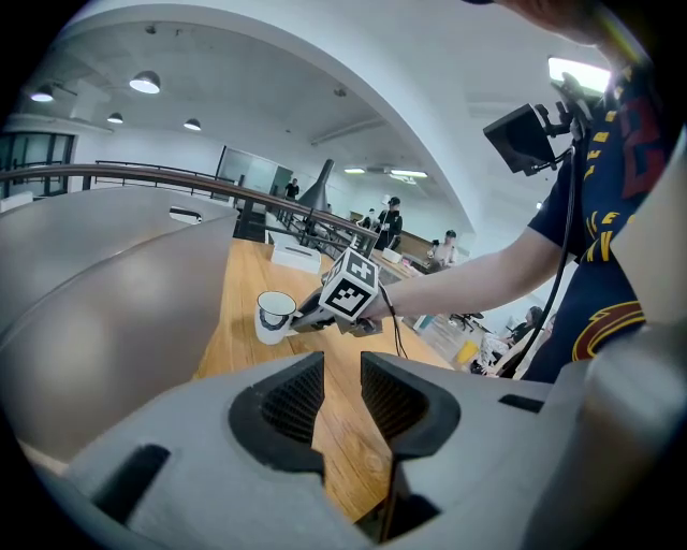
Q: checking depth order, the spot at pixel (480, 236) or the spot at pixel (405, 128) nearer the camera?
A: The spot at pixel (405, 128), it seems.
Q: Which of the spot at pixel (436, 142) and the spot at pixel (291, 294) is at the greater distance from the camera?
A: I'd go with the spot at pixel (436, 142).
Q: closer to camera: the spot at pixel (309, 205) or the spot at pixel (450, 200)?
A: The spot at pixel (309, 205) is closer.
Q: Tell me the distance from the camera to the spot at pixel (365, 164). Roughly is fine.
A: The depth is 16 feet.
